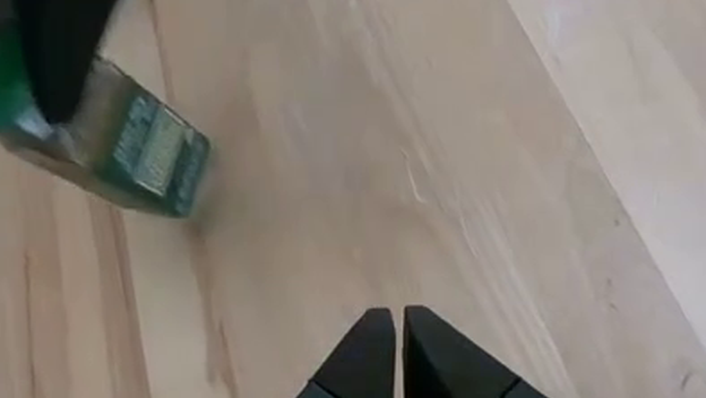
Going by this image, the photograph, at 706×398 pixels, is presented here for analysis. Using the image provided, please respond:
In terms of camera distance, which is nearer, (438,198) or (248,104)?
(438,198)

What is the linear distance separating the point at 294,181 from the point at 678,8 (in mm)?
191

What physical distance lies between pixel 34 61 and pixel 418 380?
0.16 metres

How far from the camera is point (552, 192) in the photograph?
0.25m

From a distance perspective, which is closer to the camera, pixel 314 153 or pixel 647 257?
pixel 647 257

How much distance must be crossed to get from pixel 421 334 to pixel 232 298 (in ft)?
0.68

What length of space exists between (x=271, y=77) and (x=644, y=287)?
0.21 m

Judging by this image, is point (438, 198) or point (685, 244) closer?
point (685, 244)

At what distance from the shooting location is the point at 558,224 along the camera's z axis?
0.801ft

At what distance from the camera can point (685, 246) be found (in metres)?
0.23

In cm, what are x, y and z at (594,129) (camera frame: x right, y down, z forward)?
(10.4, -3.0, 25.4)

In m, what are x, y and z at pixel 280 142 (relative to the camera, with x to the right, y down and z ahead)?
(-0.039, -0.029, 0.307)

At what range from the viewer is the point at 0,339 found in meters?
0.32

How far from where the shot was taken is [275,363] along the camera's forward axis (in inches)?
10.38

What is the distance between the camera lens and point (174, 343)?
0.28 meters

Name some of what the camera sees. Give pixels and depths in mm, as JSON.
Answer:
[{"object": "jar", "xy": [104, 129], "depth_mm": 215}]

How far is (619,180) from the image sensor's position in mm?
242

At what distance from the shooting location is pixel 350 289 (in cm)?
26.4
